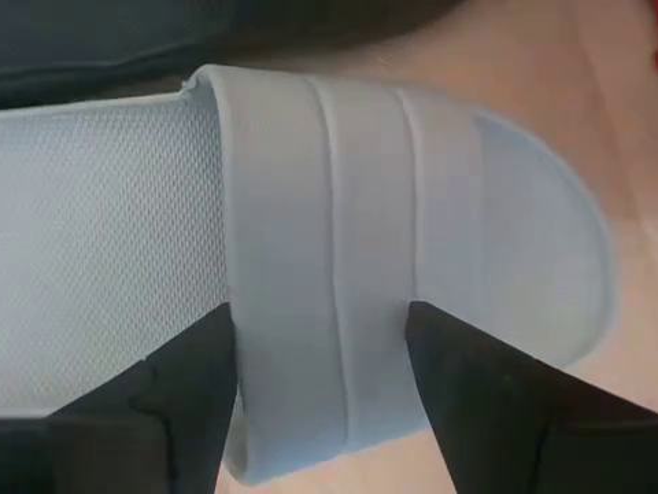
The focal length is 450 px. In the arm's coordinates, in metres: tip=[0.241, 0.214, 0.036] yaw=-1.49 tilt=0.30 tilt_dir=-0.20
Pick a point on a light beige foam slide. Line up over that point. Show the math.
Light beige foam slide: at (307, 247)
Where the gripper would land: (334, 320)
Error right in the picture ≈ -0.008 m
Error up in the picture ≈ 0.018 m
Picture right, in the arm's axes = (cos(yaw), sin(yaw)) = (cos(-1.49), sin(-1.49)) = (0.081, -0.997)
Picture up, in the arm's axes = (-sin(yaw), cos(yaw)) = (0.997, 0.081)
Move = error right * picture right + error up * picture up = -0.008 * (0.081, -0.997) + 0.018 * (0.997, 0.081) = (0.017, 0.009) m
Target = tip + move = (0.241, 0.214) + (0.017, 0.009) = (0.258, 0.223) m
Distance to move = sqrt(0.017^2 + 0.009^2) = 0.019 m
Lined up already (within 0.02 m)? 0.019 < 0.02, so yes
